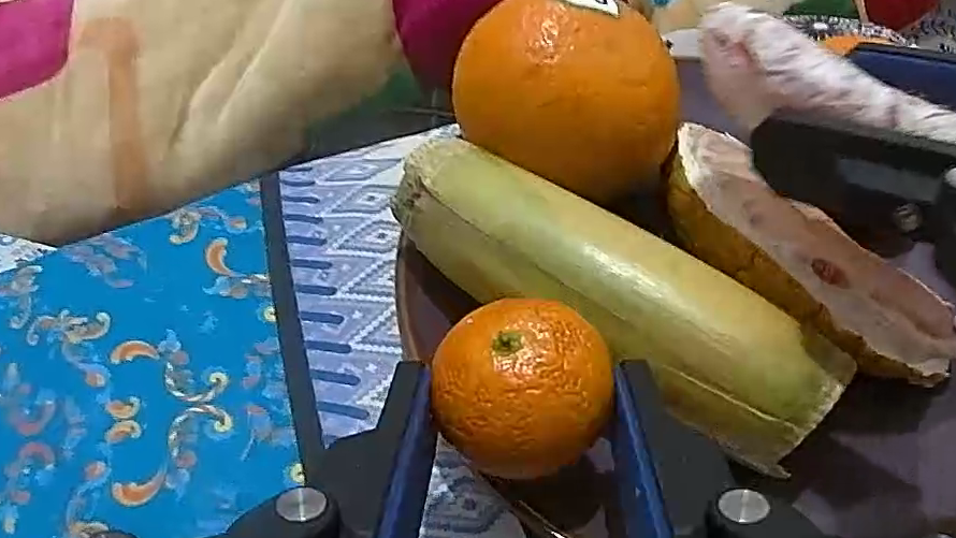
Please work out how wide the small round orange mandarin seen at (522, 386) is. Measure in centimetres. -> 3.1 centimetres
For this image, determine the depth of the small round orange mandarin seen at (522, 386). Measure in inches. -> 4.2 inches
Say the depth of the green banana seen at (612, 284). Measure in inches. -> 5.5 inches
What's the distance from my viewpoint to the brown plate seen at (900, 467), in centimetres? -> 13.7 centimetres
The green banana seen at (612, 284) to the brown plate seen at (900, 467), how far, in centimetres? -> 8.9 centimetres
